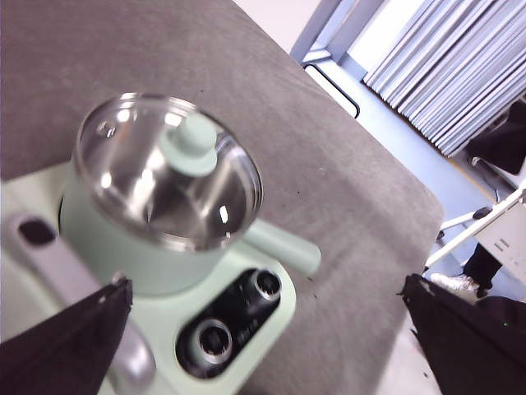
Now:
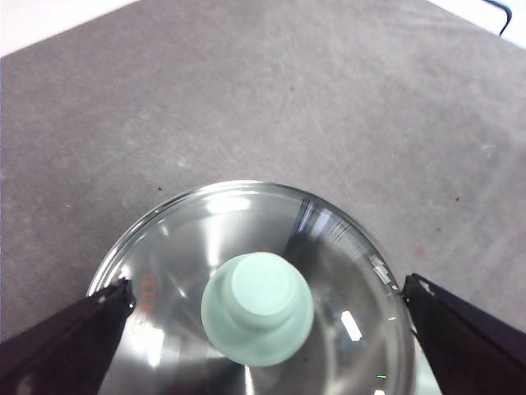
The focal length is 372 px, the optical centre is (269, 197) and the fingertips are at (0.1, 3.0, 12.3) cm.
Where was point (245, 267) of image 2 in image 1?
[193, 119]
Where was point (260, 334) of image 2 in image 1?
[191, 155]
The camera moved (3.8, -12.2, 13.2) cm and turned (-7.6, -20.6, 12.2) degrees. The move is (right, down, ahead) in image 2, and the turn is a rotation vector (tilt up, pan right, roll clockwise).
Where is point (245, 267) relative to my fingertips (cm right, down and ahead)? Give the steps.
Match in image 1: (193, 119)
Lens distortion: small
Without the rotation = (193, 119) rotated by (7.6, 20.6, -12.2) degrees = (307, 71)
Parallax in y = 71 - 267 = -196 px
Pixels from centre = 71 - 197 = -126 px
Depth = (focal length · move down - pixels from centre · move ahead) / parallax = (372 · (-12.2) - (-126) · 13.2) / (-196) = (-4538.4 - (-1663.2)) / (-196) = -2875.2 / (-196) = 14.7 cm
Right of the camera = (x - centre x) · depth / focal length = (245 - 269) · 14.7 / 372 = -0.9 cm
Down from the camera = (y - centre y) · depth / focal length = (267 - 197) · 14.7 / 372 = 2.8 cm
Offset = (right, down, depth) - fingertips = (-0.9, 2.8, 14.7) - (0.1, 3.0, 12.3) = (-1.0, -0.2, 2.4) cm
Between the fingers? no
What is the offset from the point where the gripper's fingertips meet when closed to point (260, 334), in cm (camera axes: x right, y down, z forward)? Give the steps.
Match in image 1: (191, 155)
Lens distortion: small
Without the rotation = (191, 155) rotated by (7.6, 20.6, -12.2) degrees = (313, 108)
Parallax in y = 108 - 334 = -226 px
Pixels from centre = 108 - 197 = -89 px
Depth = (focal length · move down - pixels from centre · move ahead) / parallax = (372 · (-12.2) - (-89) · 13.2) / (-226) = (-4538.4 - (-1174.8)) / (-226) = -3363.6 / (-226) = 14.9 cm
Right of the camera = (x - centre x) · depth / focal length = (260 - 269) · 14.9 / 372 = -0.4 cm
Down from the camera = (y - centre y) · depth / focal length = (334 - 197) · 14.9 / 372 = 5.5 cm
Offset = (right, down, depth) - fingertips = (-0.4, 5.5, 14.9) - (0.1, 3.0, 12.3) = (-0.5, 2.5, 2.6) cm
Between the fingers? no
